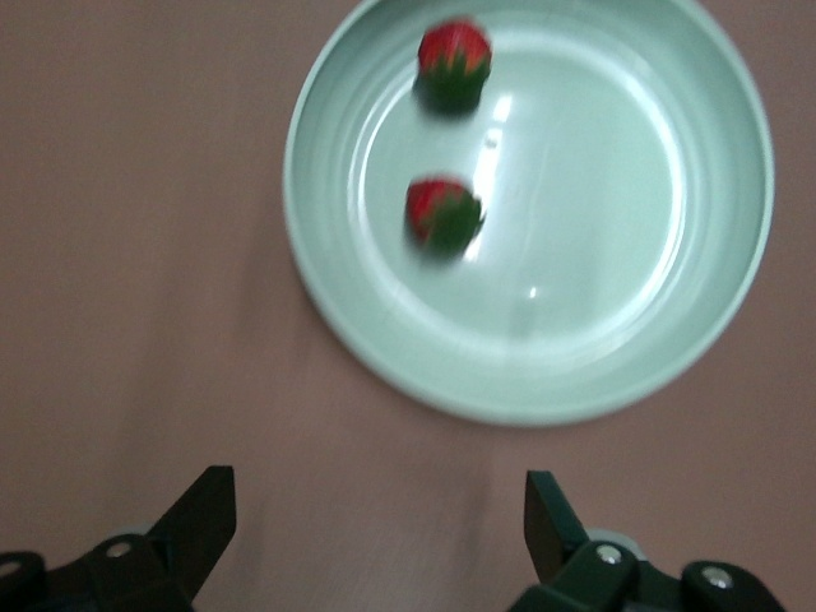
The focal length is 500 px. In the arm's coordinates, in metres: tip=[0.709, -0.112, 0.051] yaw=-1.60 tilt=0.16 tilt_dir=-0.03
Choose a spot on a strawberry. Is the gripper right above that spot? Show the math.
Strawberry: pixel (443, 213)
Where the gripper would land: (389, 461)
Offset right in the image ~ 0.024 m
Offset up in the image ~ 0.103 m
Image right, in the arm's axes = (cos(yaw), sin(yaw)) = (cos(-1.60), sin(-1.60)) = (-0.029, -1.000)
Image up, in the arm's axes = (-sin(yaw), cos(yaw)) = (1.000, -0.029)
Move = offset right * image right + offset up * image up = 0.024 * (-0.029, -1.000) + 0.103 * (1.000, -0.029) = (0.102, -0.027) m
Target = tip + move = (0.709, -0.112) + (0.102, -0.027) = (0.811, -0.139) m
Length of the move = sqrt(0.102**2 + (-0.027)**2) = 0.106 m
Lined up (within 0.02 m)? 0.106 >= 0.02, so no
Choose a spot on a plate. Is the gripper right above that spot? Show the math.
Plate: pixel (613, 152)
Where the gripper would land: (389, 461)
Offset right in the image ~ 0.103 m
Offset up in the image ~ 0.136 m
Image right, in the arm's axes = (cos(yaw), sin(yaw)) = (cos(-1.60), sin(-1.60)) = (-0.029, -1.000)
Image up, in the arm's axes = (-sin(yaw), cos(yaw)) = (1.000, -0.029)
Move = offset right * image right + offset up * image up = 0.103 * (-0.029, -1.000) + 0.136 * (1.000, -0.029) = (0.133, -0.107) m
Target = tip + move = (0.709, -0.112) + (0.133, -0.107) = (0.842, -0.219) m
Length of the move = sqrt(0.133**2 + (-0.107)**2) = 0.171 m
Lined up (within 0.02 m)? 0.171 >= 0.02, so no
